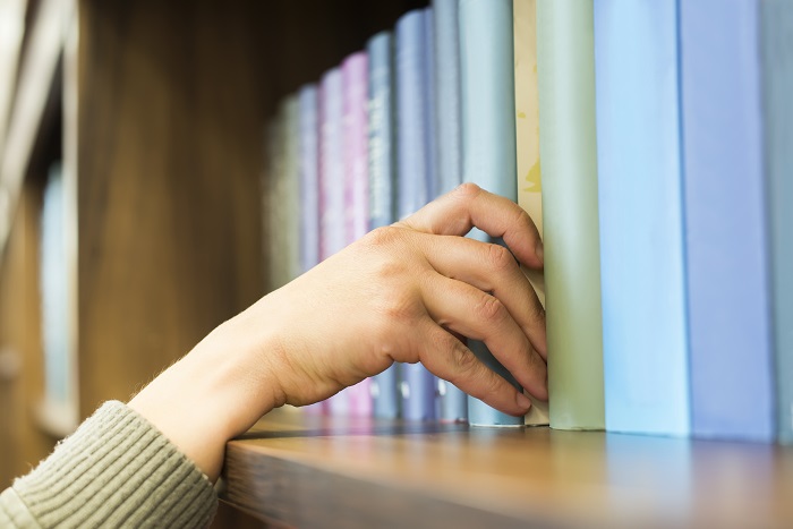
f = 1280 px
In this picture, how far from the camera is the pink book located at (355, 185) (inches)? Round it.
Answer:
33 in.
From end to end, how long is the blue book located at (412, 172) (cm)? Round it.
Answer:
24 cm.
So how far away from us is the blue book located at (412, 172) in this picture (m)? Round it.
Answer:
0.75 m.
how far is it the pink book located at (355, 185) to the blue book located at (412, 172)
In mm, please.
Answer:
83 mm.
